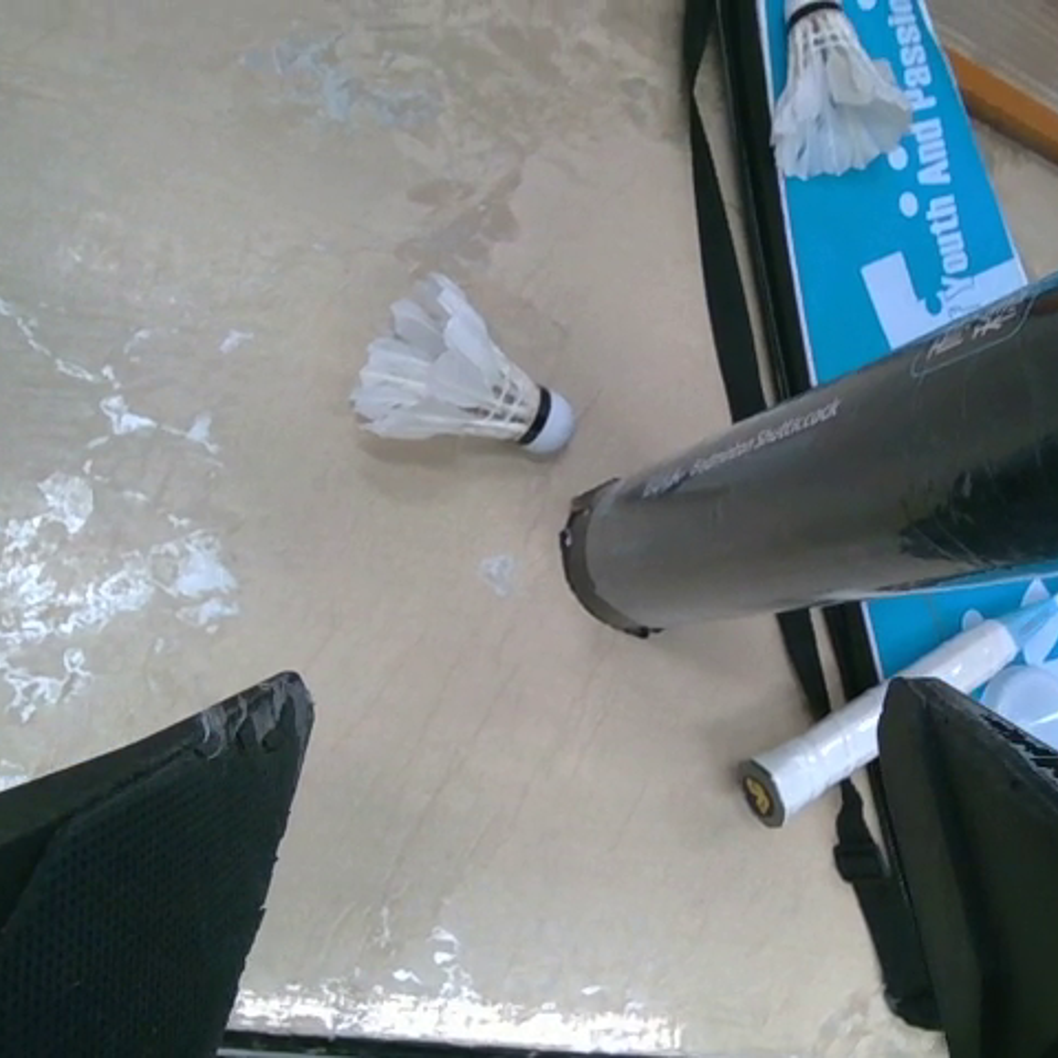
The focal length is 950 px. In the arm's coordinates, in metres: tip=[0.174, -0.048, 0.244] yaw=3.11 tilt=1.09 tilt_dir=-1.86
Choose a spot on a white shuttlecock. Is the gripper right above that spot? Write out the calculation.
White shuttlecock: pixel (840, 115)
Where the gripper would land: (363, 714)
Gap right in the image ~ 0.183 m
Gap up in the image ~ 0.269 m
Image right, in the arm's axes = (cos(yaw), sin(yaw)) = (cos(3.11), sin(3.11)) = (-1.000, 0.032)
Image up, in the arm's axes = (-sin(yaw), cos(yaw)) = (-0.032, -1.000)
Move = gap right * image right + gap up * image up = 0.183 * (-1.000, 0.032) + 0.269 * (-0.032, -1.000) = (-0.192, -0.263) m
New position = tip + move = (0.174, -0.048) + (-0.192, -0.263) = (-0.018, -0.311) m
Distance to move = sqrt((-0.192)**2 + (-0.263)**2) = 0.326 m
Lined up (within 0.02 m)? 0.326 >= 0.02, so no
